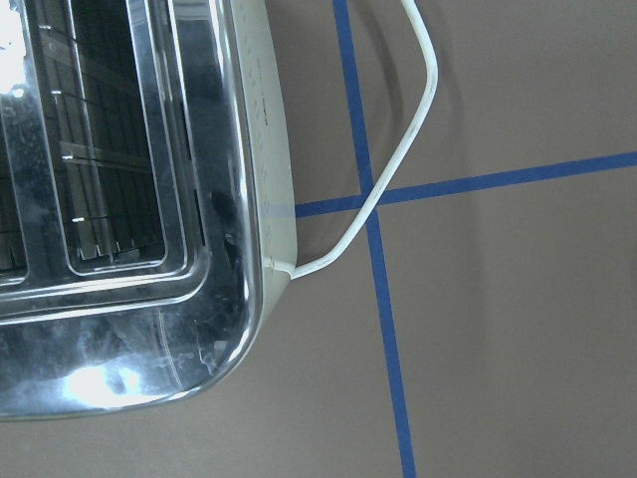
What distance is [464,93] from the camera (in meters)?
0.34

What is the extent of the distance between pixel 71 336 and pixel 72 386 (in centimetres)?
2.0

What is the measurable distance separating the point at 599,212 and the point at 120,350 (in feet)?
1.09

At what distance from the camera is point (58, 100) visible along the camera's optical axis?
18.7 cm

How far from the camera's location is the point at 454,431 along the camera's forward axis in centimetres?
35.9

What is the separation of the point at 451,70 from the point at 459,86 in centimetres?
1.3

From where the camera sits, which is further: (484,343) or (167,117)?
(484,343)

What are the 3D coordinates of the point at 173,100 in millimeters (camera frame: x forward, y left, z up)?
(164, 52, 50)

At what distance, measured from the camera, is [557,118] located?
334 mm

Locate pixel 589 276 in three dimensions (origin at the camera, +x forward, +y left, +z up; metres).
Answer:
(0.343, -0.202, -0.026)

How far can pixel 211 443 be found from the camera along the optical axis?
0.37 meters

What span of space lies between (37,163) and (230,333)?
9.7 cm

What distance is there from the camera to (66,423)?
37.5cm

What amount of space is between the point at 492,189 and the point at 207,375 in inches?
10.00

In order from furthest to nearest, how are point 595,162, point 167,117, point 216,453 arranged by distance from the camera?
point 216,453 → point 595,162 → point 167,117

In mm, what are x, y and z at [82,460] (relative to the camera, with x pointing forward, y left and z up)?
(377, 194, -180)

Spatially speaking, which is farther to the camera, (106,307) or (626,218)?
(626,218)

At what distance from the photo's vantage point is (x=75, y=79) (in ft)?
0.66

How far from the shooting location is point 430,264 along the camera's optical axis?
0.35 meters

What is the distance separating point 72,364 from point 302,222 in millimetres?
202

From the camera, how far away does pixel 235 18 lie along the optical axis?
17.5 centimetres

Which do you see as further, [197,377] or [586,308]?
[586,308]

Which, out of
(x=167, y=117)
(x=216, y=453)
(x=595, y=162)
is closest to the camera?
(x=167, y=117)
